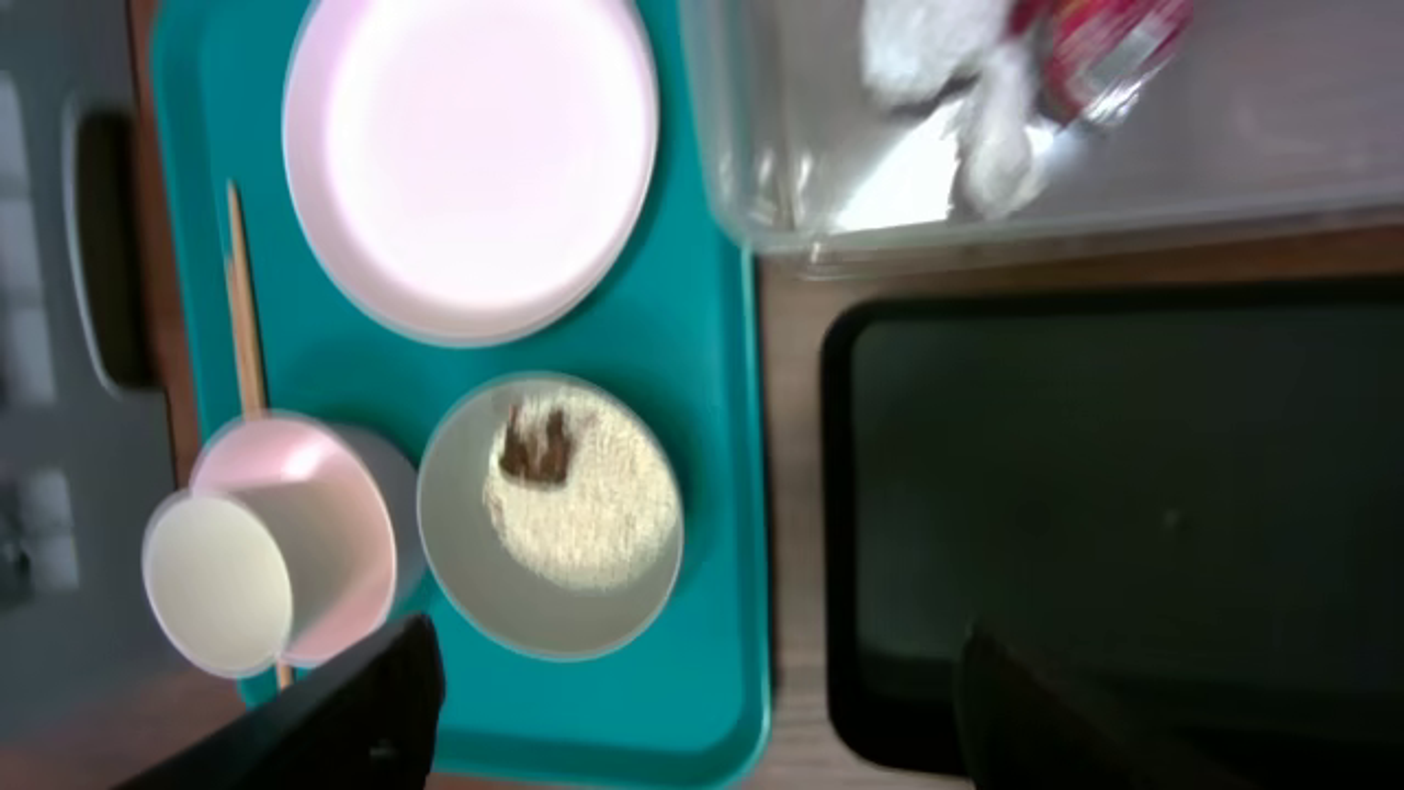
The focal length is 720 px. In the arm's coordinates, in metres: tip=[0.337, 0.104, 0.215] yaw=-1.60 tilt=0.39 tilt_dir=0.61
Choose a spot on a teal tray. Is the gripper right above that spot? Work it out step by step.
Teal tray: pixel (646, 716)
Going straight down, the gripper lands at: (818, 413)
Error right in the image ≈ -0.080 m
Error up in the image ≈ -0.153 m
Image right, in the arm's axes = (cos(yaw), sin(yaw)) = (cos(-1.60), sin(-1.60)) = (-0.029, -1.000)
Image up, in the arm's axes = (-sin(yaw), cos(yaw)) = (1.000, -0.029)
Move = error right · image right + error up · image up = -0.080 · (-0.029, -1.000) + (-0.153) · (1.000, -0.029) = (-0.151, 0.084) m
Goal = tip + move = (0.337, 0.104) + (-0.151, 0.084) = (0.186, 0.188) m
Length of the move = √((-0.151)² + 0.084²) = 0.173 m
Lined up (within 0.02 m)? 0.173 ≥ 0.02, so no
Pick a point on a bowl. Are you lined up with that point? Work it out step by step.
Bowl: pixel (553, 622)
Going straight down, the gripper lands at: (818, 413)
Error right in the image ≈ -0.115 m
Error up in the image ≈ -0.098 m
Image right, in the arm's axes = (cos(yaw), sin(yaw)) = (cos(-1.60), sin(-1.60)) = (-0.029, -1.000)
Image up, in the arm's axes = (-sin(yaw), cos(yaw)) = (1.000, -0.029)
Move = error right · image right + error up · image up = -0.115 · (-0.029, -1.000) + (-0.098) · (1.000, -0.029) = (-0.095, 0.118) m
Goal = tip + move = (0.337, 0.104) + (-0.095, 0.118) = (0.242, 0.222) m
Length of the move = √((-0.095)² + 0.118²) = 0.151 m
Lined up (within 0.02 m)? 0.151 ≥ 0.02, so no
